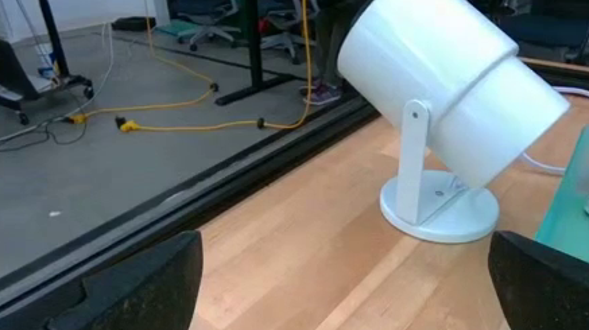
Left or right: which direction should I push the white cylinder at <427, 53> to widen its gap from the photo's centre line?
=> right
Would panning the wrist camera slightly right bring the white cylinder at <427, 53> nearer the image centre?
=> yes
